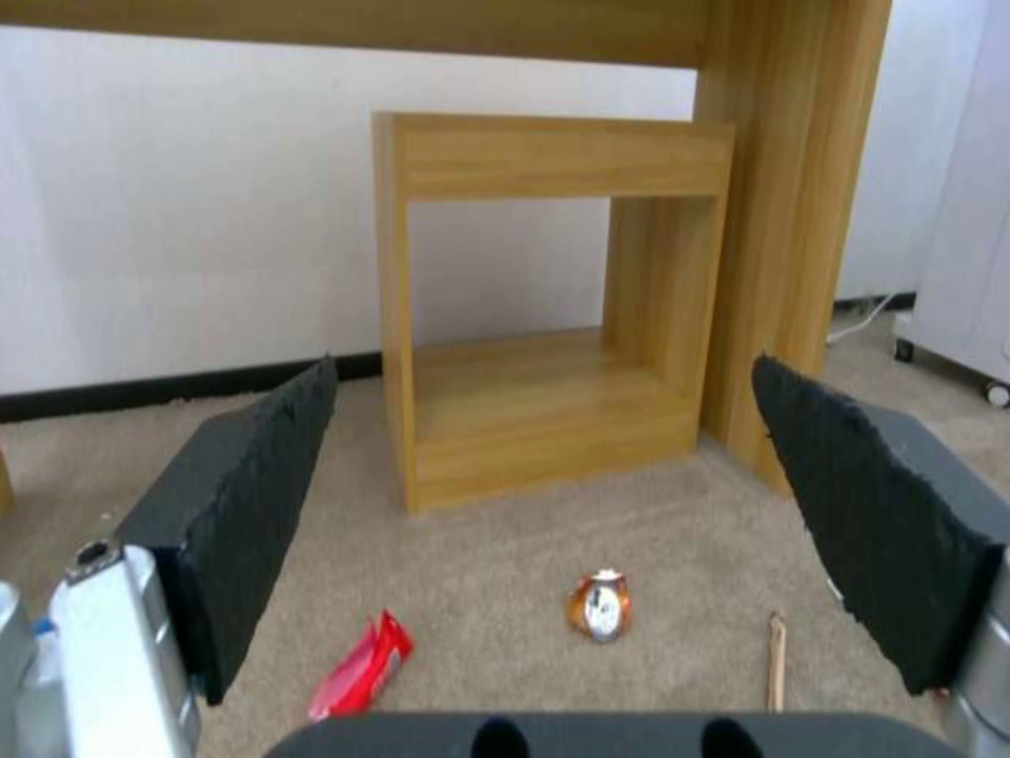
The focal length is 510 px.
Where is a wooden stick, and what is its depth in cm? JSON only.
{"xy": [778, 658], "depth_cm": 65.3}
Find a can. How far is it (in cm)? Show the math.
Pixel: (601, 604)
Edges: (568, 605), (630, 605)
Apparent size = 630 - 568 = 62 px
Physical size: about 8.4 cm
Depth = focal length * physical size / apparent size = 510 * 8.4 / 62 = 69.1 cm
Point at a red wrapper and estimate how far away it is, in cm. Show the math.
Pixel: (363, 662)
Edges: (343, 659), (381, 690)
Apparent size = sqrt((381 - 343)^2 + (690 - 659)^2) = 49 px
Physical size: about 5.5 cm
Depth = focal length * physical size / apparent size = 510 * 5.5 / 49 = 57.2 cm
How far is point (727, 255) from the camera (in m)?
1.009
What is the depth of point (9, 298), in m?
1.006
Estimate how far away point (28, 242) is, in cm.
99.3
